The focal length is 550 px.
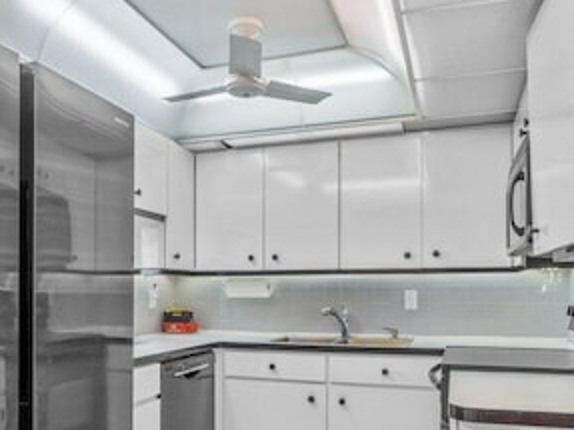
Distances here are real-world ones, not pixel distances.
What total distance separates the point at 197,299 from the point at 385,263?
1.43 metres

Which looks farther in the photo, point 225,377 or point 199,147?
point 199,147

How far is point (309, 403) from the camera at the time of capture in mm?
3023

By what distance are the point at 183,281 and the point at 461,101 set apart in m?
2.24

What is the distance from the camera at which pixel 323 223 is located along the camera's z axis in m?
3.55

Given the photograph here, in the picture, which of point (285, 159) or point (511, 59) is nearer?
point (511, 59)

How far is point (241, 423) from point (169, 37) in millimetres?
2177

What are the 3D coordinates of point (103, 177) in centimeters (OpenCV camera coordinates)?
(-60, -11, 180)

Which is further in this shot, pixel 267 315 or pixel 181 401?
pixel 267 315

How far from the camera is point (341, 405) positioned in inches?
117

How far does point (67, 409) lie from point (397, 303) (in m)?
2.47

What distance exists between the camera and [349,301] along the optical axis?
3.68 m

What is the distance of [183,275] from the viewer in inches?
154

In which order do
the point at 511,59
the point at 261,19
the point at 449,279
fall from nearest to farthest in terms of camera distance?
the point at 511,59 < the point at 261,19 < the point at 449,279

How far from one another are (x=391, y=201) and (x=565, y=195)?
1.87 metres

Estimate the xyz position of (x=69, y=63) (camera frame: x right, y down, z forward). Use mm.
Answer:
(-1010, -679, 2634)

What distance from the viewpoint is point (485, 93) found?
2.82 meters

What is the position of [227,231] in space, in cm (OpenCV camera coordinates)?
(-41, 13, 372)

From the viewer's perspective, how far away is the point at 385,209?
3.45 meters

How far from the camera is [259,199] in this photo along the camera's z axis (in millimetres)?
3697

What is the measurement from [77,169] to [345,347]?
6.10 ft

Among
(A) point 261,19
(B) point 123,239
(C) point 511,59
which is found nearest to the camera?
(B) point 123,239

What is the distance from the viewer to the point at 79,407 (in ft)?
5.20
